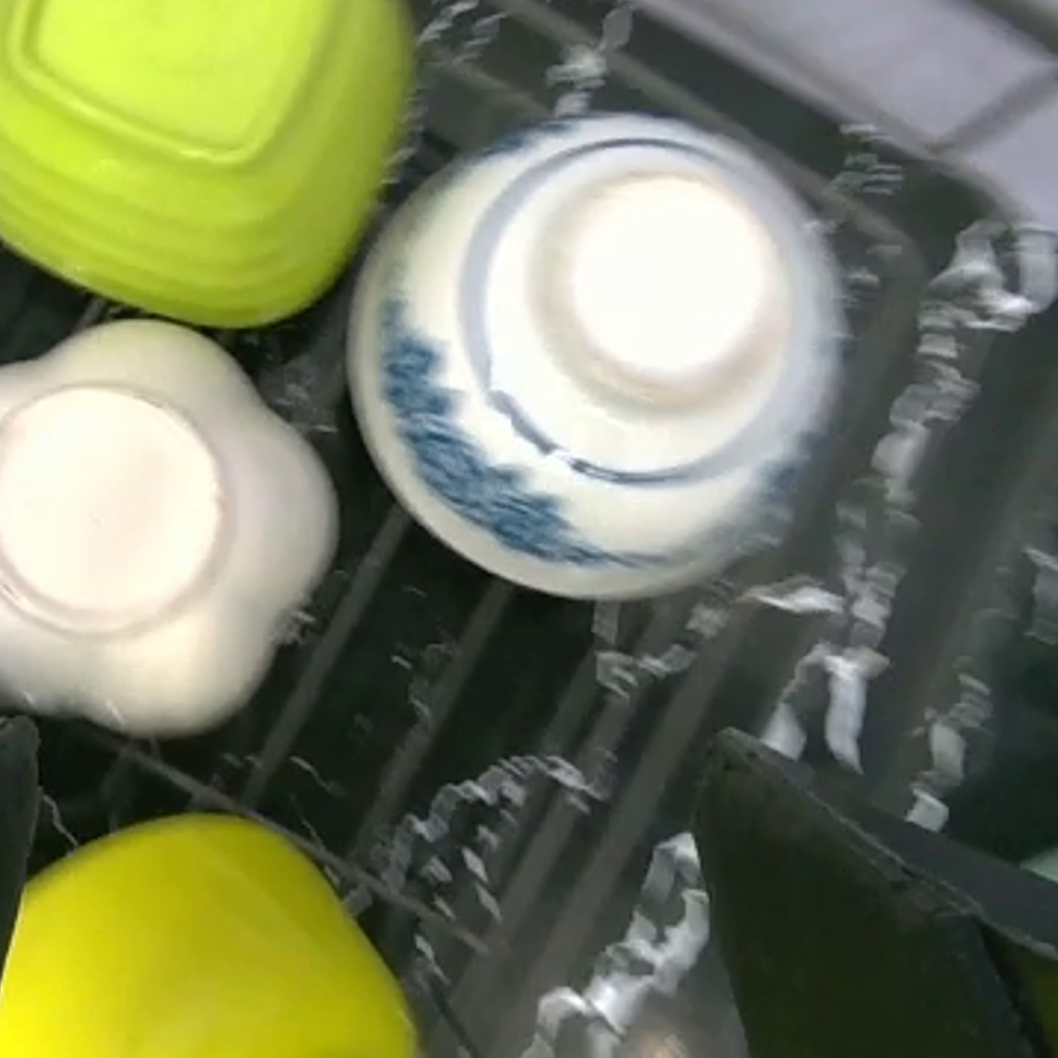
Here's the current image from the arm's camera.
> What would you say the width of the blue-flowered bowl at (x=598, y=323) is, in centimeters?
Around 11 cm across.
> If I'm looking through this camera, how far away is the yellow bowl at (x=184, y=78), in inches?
Its depth is about 9 in.
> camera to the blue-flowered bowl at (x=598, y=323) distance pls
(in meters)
Maybe 0.23 m.
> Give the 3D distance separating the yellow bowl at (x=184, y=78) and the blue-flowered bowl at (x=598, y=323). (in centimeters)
Close to 10 cm.
